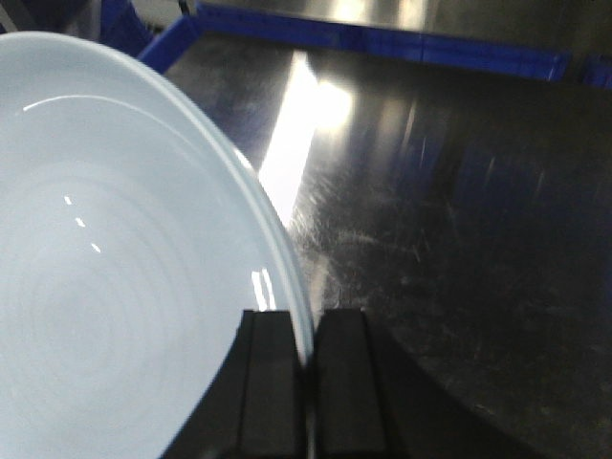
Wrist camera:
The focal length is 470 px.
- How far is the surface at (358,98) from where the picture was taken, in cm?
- About 51.8 centimetres
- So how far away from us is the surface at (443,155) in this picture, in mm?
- About 448 millimetres
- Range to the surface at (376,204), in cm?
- About 42.5 centimetres
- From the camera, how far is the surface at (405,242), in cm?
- About 39.4 centimetres
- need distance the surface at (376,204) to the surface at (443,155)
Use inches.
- About 3.3 inches
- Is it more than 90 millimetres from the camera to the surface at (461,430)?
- No
